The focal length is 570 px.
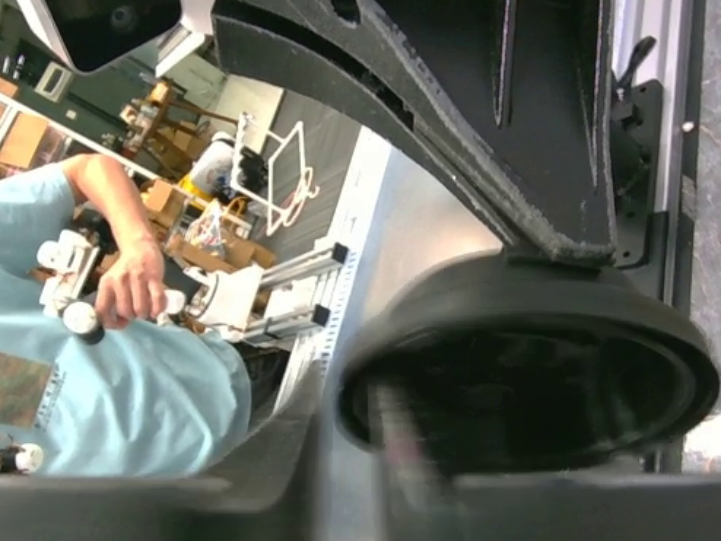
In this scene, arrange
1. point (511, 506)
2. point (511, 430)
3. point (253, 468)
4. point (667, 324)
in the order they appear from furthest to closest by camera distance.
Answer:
point (511, 430), point (667, 324), point (253, 468), point (511, 506)

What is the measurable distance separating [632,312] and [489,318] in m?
0.027

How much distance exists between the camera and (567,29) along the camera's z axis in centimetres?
14.4

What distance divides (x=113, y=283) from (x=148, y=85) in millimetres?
4661

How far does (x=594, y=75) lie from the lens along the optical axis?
135mm

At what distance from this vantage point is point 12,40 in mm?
4507

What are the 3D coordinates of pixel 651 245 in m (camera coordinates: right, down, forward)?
(0.245, -0.021, 0.480)

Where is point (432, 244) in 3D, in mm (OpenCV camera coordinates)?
(93, -33, 741)

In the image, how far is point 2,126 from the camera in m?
3.167

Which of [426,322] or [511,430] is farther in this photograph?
[511,430]

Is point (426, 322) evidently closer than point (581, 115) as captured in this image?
Yes

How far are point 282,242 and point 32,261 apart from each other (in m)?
2.313

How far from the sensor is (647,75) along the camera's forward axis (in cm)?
57.2

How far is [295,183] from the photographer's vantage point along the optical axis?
3490mm

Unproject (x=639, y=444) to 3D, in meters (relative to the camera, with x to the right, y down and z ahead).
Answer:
(0.073, 0.045, 0.146)

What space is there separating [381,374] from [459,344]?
2.6 centimetres

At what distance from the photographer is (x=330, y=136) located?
333.8 centimetres

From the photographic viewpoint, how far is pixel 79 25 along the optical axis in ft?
0.551

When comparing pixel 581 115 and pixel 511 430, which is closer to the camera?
pixel 581 115

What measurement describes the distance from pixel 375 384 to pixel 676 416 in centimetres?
7.3

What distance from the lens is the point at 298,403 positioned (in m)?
0.111

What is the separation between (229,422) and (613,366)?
36.81 inches

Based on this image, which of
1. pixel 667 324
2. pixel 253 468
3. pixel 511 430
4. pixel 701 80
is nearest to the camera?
pixel 253 468
